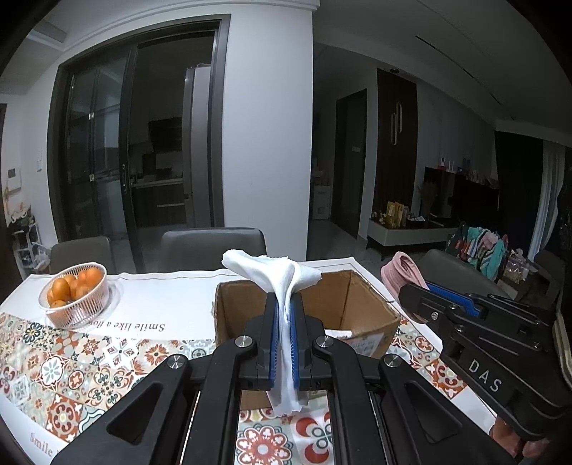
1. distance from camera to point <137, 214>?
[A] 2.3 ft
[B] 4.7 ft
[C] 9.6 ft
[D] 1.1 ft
C
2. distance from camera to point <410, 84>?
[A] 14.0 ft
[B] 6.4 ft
B
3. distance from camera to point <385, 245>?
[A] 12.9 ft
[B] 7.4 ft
B
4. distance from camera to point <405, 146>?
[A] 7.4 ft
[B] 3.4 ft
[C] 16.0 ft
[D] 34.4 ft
A
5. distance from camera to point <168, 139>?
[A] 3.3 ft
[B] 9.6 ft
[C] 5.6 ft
B
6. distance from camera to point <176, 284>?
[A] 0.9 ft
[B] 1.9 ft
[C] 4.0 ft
B
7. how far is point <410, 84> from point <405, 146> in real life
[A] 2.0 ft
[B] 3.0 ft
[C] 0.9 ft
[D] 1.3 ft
B
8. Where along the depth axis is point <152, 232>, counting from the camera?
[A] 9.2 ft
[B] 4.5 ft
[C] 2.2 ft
A
